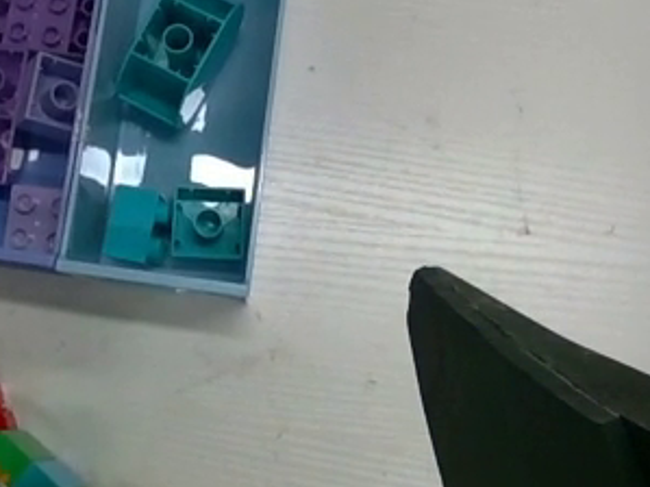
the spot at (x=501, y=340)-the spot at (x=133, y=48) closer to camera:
the spot at (x=501, y=340)
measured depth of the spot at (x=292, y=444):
388mm
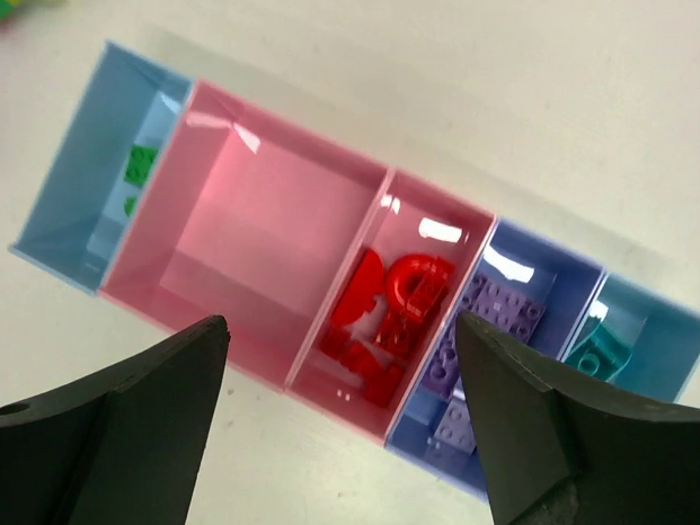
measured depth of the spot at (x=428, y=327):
321mm
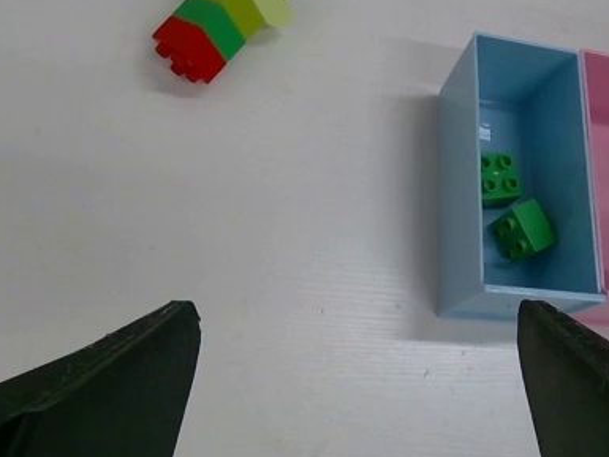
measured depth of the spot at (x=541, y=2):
482mm
